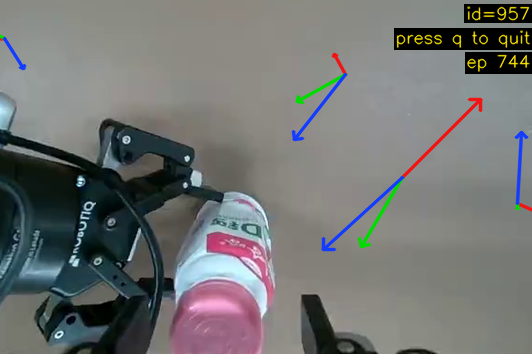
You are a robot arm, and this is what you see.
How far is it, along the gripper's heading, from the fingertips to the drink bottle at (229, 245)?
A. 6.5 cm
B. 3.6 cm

B.

